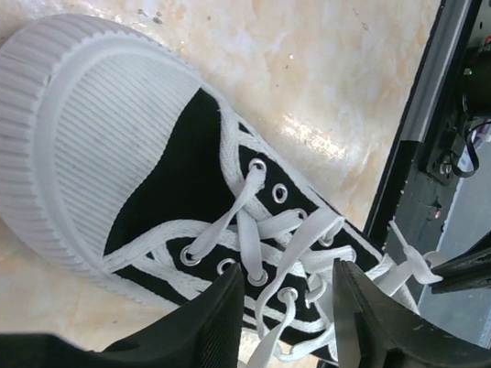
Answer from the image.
How far does the hand have to reach forward to get level with the shoe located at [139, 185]? Still 18 millimeters.
Tell me the sideways offset of the shoe relative to the end effector. Close to 54 millimeters to the left.
